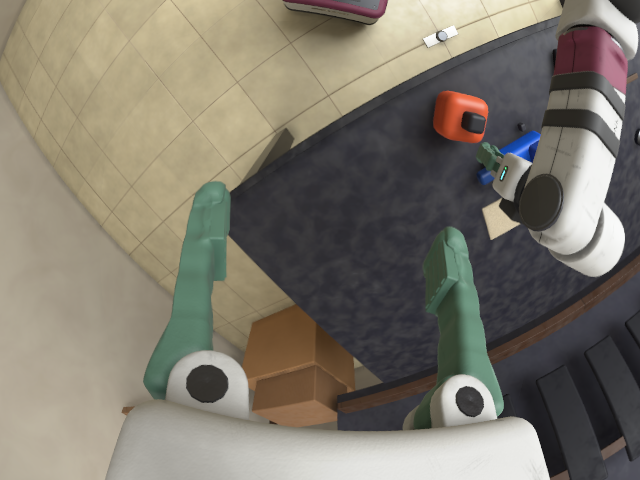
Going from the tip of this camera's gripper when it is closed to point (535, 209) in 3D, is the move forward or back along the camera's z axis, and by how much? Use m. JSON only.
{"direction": "forward", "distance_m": 0.022}

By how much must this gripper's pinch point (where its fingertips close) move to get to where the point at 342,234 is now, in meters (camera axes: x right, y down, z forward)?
(0.046, -0.007, 0.525)

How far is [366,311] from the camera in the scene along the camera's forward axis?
815 mm

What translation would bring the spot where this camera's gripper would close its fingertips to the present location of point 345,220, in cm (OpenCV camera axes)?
(5.1, -3.9, 50.3)

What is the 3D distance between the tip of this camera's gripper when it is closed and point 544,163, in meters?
0.17

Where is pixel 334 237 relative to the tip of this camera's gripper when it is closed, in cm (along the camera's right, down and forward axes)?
(2.7, 0.0, 53.1)

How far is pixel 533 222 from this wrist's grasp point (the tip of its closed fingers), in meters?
0.15

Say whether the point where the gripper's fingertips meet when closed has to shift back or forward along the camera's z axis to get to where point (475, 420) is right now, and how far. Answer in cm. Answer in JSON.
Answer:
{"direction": "back", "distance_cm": 8.3}

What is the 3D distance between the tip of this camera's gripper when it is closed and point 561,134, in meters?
0.18

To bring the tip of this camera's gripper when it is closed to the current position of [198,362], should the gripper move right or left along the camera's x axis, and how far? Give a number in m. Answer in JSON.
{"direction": "left", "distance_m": 0.034}

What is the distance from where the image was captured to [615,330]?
671 millimetres

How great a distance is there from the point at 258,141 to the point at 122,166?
86.4 centimetres

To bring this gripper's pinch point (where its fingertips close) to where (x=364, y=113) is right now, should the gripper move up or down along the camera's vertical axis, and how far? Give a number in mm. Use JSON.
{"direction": "up", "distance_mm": 233}

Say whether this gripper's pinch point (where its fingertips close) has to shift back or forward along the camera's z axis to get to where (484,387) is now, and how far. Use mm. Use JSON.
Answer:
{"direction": "back", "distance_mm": 75}

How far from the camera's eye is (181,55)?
3.295 feet

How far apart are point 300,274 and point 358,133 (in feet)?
1.28

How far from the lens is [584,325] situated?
0.80m

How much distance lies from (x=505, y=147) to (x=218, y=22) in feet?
4.03

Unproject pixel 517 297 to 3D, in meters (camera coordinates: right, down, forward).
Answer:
(0.683, 0.199, 0.789)

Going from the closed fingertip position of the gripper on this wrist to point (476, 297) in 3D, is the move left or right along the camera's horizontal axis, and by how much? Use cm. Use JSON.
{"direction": "right", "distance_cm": 5.4}
